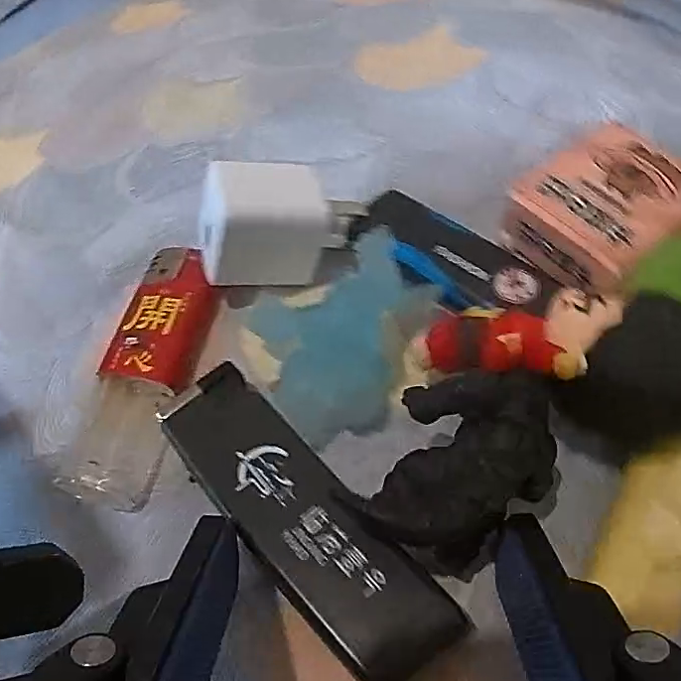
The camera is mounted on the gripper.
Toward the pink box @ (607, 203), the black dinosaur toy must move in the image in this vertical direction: up.
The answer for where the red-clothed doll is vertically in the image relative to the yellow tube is up.
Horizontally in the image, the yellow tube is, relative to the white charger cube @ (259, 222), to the right.
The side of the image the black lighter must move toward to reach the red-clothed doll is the right.
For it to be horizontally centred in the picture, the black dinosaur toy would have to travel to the left.
